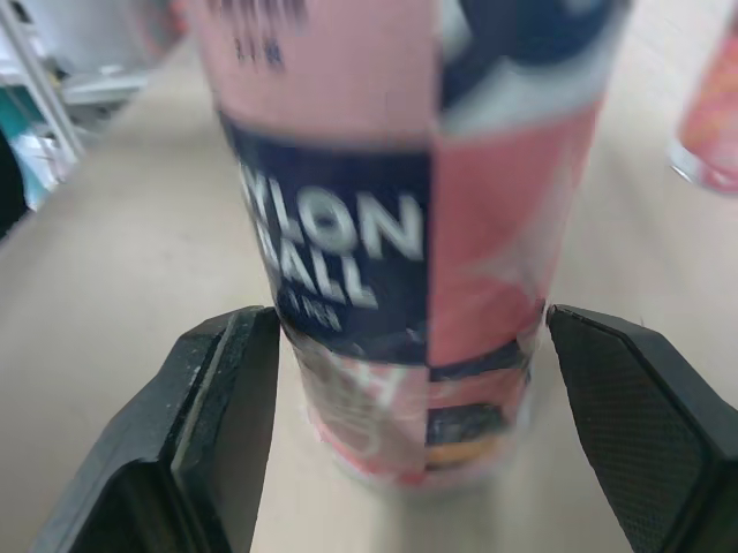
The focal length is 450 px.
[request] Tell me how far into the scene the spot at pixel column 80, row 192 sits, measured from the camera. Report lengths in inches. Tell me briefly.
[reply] Close to 8.9 in.
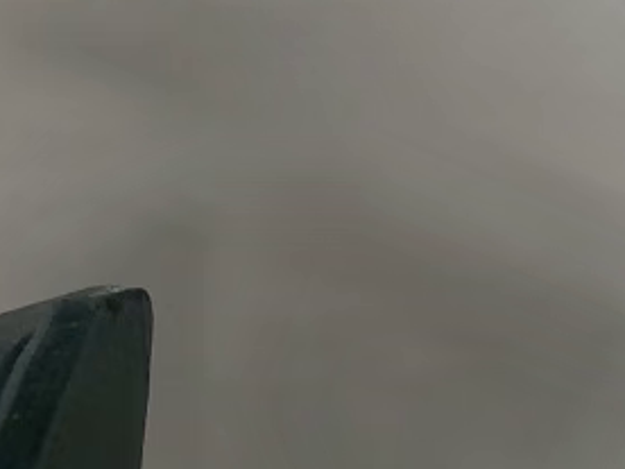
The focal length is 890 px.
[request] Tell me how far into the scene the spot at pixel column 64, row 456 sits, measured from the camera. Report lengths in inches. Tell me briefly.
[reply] Close to 2.7 in.
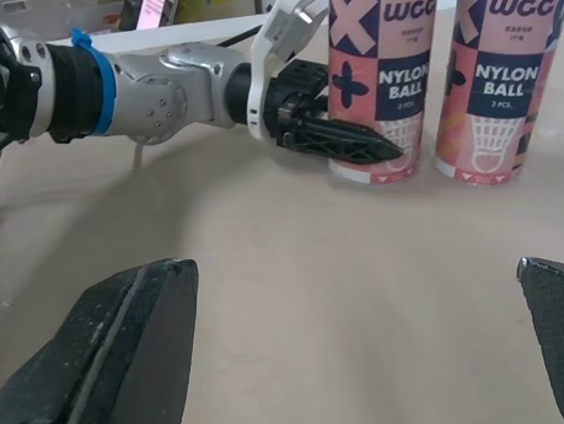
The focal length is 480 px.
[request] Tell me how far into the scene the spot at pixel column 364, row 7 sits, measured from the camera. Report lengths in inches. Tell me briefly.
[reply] Close to 11.2 in.
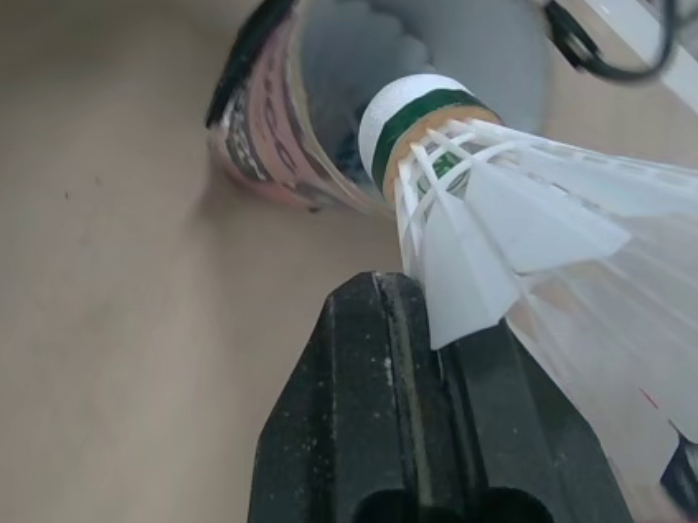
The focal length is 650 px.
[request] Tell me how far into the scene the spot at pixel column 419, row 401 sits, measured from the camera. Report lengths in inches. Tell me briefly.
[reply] Close to 2.6 in.
